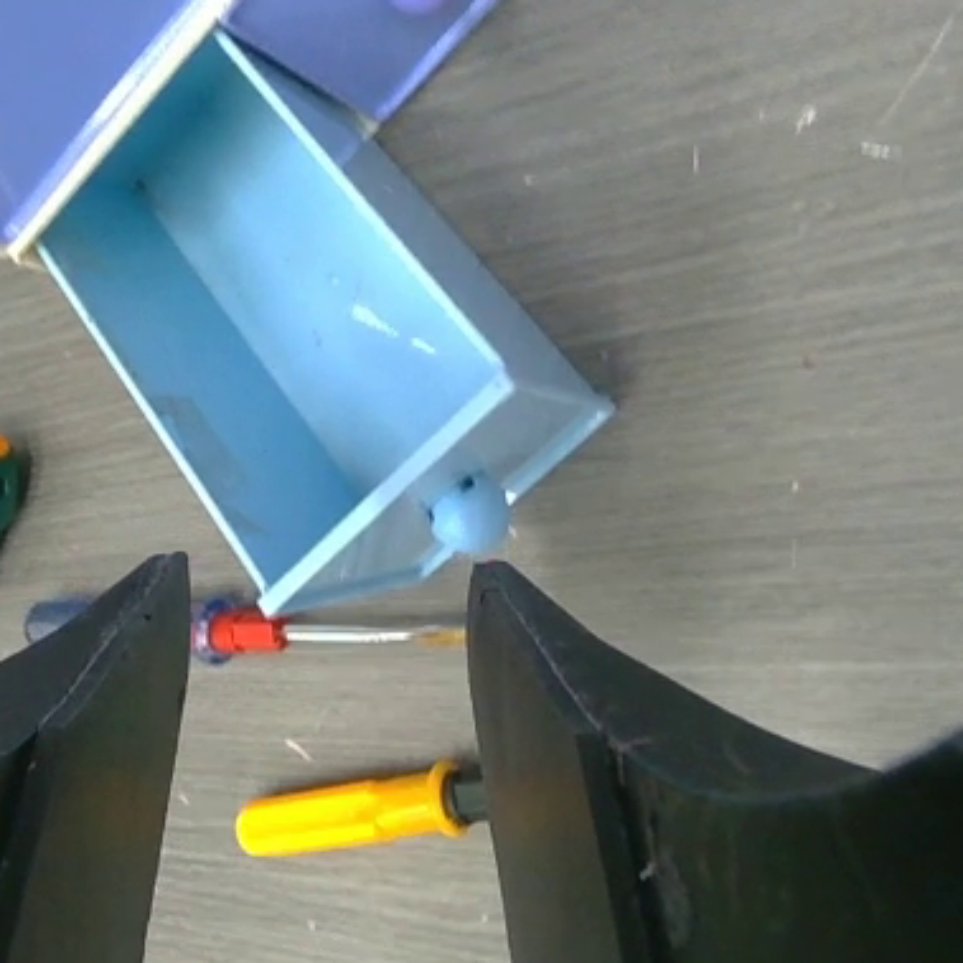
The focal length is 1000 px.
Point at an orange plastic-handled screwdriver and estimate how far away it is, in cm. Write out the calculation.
Position in the image: (430, 804)
Opposite edges: (354, 784), (367, 844)
Size in pixels = sqrt((367 - 354)**2 + (844 - 784)**2) = 61 px
Real size ~ 1.6 cm
Depth = focal length * real size / size in pixels = 1000 * 1.6 / 61 = 26.2 cm
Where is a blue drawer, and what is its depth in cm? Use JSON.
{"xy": [344, 384], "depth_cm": 29.1}
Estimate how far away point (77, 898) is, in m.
0.088
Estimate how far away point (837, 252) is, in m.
0.228
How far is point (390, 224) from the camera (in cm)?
21.0
